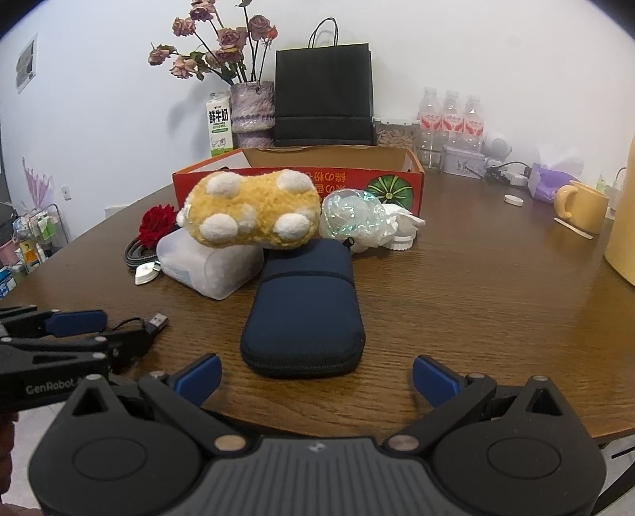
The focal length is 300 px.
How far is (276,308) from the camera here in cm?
18.3

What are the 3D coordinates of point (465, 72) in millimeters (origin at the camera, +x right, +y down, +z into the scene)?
(406, -592, 581)

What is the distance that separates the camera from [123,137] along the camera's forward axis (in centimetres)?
92.4

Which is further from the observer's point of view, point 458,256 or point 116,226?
point 116,226

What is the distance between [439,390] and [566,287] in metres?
0.253

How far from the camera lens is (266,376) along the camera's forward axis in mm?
170

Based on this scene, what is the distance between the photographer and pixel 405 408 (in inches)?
5.79

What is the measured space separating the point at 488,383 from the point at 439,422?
2.9 cm

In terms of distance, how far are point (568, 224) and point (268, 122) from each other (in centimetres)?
75.8

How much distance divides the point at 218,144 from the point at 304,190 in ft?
2.412

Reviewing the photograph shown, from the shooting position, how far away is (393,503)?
1.52 inches

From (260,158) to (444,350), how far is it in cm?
51.3

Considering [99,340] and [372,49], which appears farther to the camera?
[372,49]

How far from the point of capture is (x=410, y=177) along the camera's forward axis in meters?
0.300

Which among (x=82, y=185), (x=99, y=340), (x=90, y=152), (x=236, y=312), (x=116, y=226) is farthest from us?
(x=82, y=185)

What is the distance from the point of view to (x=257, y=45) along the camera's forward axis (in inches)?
21.95

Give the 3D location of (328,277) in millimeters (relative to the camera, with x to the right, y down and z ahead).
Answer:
(7, -6, 206)

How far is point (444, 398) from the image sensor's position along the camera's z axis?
10.0 cm

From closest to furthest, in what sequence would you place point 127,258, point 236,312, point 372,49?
point 236,312 → point 127,258 → point 372,49

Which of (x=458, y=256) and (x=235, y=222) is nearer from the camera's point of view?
(x=235, y=222)

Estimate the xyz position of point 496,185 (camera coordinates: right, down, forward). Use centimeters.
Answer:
(41.5, -23.5, 57.1)

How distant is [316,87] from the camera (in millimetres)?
630

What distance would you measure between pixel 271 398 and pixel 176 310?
0.122m
